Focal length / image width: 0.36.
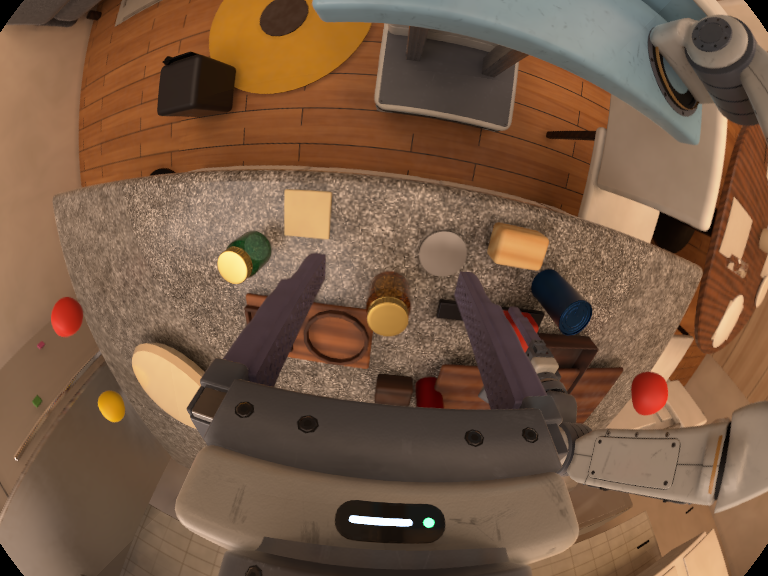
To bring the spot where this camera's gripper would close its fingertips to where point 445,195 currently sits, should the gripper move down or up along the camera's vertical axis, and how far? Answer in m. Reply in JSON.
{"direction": "up", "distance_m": 0.137}

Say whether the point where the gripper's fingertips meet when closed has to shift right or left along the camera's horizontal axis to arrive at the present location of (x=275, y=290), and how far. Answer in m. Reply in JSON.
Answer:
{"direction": "left", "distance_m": 0.054}

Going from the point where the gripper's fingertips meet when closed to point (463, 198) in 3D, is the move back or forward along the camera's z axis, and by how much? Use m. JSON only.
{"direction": "forward", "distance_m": 0.246}

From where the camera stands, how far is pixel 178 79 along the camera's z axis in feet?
2.33

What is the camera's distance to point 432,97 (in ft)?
2.88

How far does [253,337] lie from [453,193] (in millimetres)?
396

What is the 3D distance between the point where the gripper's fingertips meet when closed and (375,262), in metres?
0.31

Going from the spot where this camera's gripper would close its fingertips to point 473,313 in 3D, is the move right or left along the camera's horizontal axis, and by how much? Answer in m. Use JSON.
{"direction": "right", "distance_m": 0.038}

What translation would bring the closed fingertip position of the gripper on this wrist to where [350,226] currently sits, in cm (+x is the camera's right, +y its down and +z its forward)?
(-5.9, -9.2, 27.5)

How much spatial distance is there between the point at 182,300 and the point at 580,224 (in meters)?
0.86

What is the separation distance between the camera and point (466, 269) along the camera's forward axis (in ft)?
1.54

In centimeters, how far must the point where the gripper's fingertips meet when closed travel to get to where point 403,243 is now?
29.4

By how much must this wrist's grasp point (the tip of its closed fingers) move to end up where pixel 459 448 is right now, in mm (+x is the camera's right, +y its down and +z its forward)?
(11, 43, -116)

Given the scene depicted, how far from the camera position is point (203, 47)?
87.3cm

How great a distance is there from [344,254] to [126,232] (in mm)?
554

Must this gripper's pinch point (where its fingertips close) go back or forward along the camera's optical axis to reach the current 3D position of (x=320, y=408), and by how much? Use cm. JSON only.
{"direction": "back", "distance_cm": 11.0}

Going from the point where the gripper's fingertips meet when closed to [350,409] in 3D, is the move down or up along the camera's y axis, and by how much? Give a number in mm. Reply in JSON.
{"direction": "down", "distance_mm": 36}

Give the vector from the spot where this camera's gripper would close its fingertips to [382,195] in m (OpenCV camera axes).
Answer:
(-0.007, -0.136, 0.249)

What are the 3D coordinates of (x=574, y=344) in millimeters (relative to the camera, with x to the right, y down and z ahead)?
(411, 122, 494)

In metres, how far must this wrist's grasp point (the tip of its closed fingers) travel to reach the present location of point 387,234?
0.29
